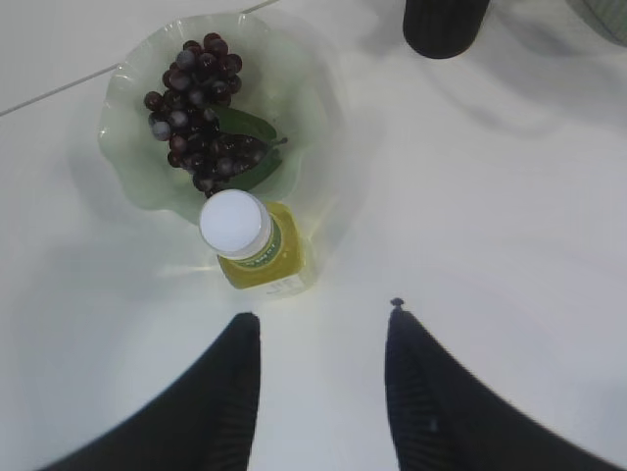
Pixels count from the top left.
Operator: Does the white cap at (236, 221) measure under 3 cm across?
a) No
b) Yes
Robot: a
Operator: Given the location of the bottle at (253, 235), what camera-frame translation (left/right, up/down, forward/back) would bring the white cap at (236, 221) to it?
Robot: right: 1.0 cm, down: 0.9 cm, back: 0.2 cm
